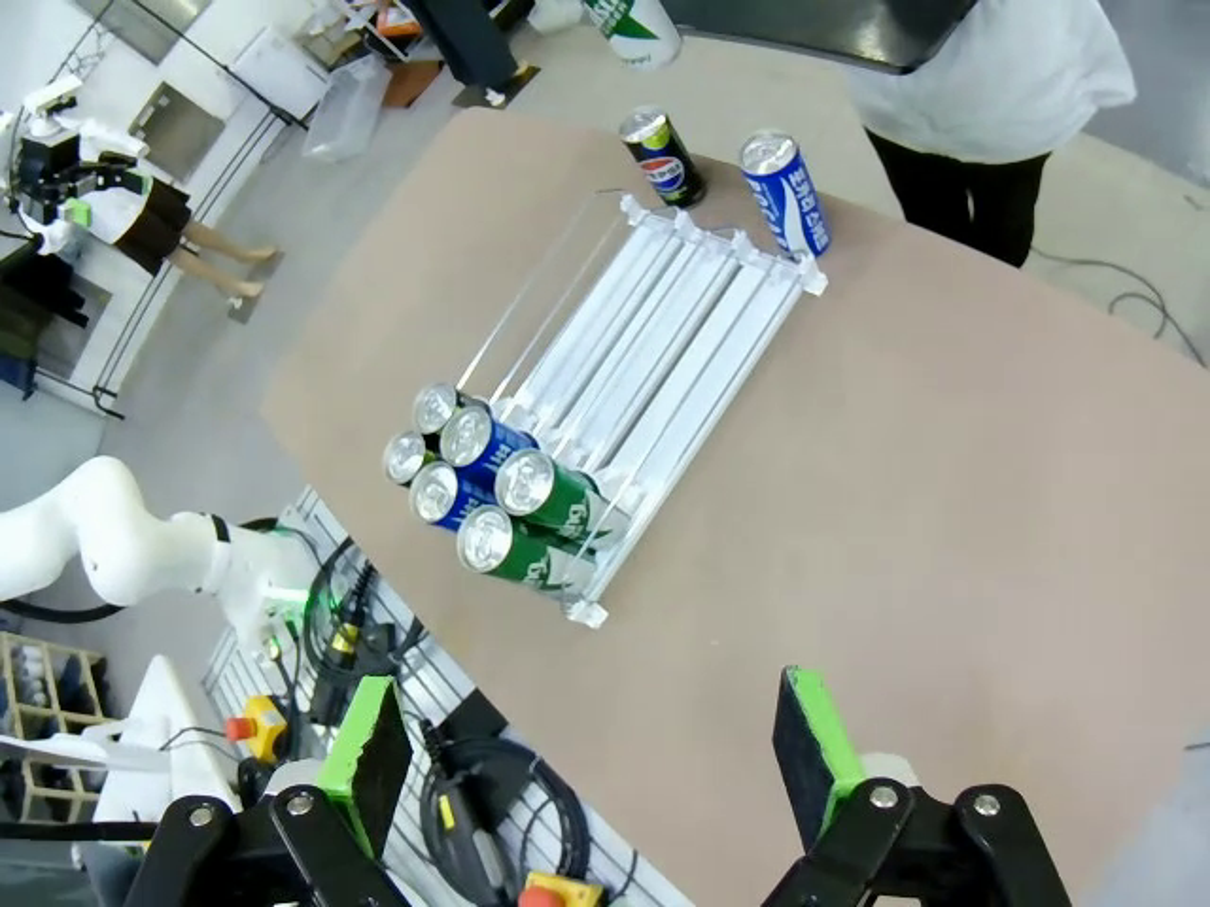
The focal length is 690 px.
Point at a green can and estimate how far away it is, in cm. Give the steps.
Position in the image: (556, 499)
Endpoints: (549, 529), (576, 473)
Size in pixels = √((576 - 549)² + (529 - 473)²) = 62 px
True size ≈ 4.8 cm
Distance from the camera = focal length · true size / size in pixels = 690 · 4.8 / 62 = 53.4 cm
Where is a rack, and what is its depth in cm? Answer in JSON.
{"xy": [639, 354], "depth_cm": 66.2}
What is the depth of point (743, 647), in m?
0.533
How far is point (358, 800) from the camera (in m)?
0.101
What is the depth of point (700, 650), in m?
0.548
